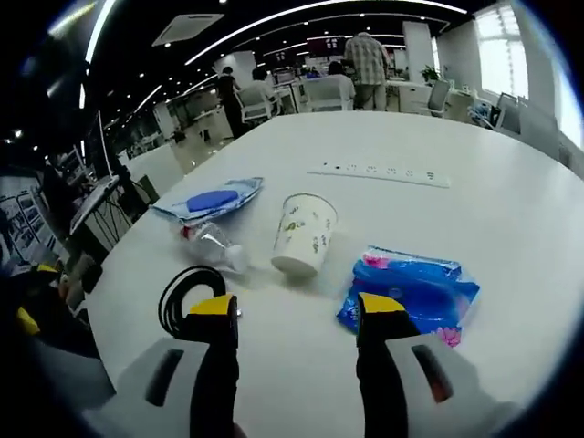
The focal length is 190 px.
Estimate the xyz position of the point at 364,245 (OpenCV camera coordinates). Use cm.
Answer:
(8.9, 3.7, 23.3)

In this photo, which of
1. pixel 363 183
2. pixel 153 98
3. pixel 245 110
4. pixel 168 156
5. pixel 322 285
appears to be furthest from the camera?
pixel 153 98

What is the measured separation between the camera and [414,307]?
0.463ft

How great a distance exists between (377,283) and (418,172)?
0.282 metres

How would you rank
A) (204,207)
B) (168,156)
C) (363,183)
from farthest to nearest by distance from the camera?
(168,156), (363,183), (204,207)

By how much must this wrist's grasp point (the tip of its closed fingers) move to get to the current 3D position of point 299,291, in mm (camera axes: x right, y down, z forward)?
(-6, 30, 77)

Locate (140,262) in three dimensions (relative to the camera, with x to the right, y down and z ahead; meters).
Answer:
(-0.326, 0.098, 0.300)

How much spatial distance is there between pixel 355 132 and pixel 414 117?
1.206 ft

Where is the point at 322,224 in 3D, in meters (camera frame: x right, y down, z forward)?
(0.030, 0.010, 0.208)

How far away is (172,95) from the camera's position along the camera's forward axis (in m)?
4.026

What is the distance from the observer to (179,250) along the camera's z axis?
0.991ft

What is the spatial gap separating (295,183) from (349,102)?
2.182 m

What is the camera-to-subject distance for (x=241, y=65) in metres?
4.276

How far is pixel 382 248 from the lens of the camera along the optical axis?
8.73 inches

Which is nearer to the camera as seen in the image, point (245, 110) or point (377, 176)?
point (377, 176)

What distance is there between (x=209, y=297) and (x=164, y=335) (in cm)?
9.3

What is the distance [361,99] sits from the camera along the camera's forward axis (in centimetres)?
200.5

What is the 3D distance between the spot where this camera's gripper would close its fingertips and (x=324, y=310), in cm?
7.1

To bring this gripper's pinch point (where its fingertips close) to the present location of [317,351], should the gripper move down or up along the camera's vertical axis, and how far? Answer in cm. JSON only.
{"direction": "down", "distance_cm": 7.3}

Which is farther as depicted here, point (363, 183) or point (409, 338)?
point (363, 183)

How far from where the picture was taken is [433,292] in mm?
134

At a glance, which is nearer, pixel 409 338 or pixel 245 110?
pixel 409 338

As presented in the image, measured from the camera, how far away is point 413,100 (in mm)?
1841

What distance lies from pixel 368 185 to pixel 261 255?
0.218 m

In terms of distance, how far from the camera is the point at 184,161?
11.375 feet

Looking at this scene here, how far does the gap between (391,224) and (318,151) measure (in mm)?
303

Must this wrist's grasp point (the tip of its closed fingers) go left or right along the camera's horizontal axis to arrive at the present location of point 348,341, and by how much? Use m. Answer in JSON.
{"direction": "right", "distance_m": 0.039}
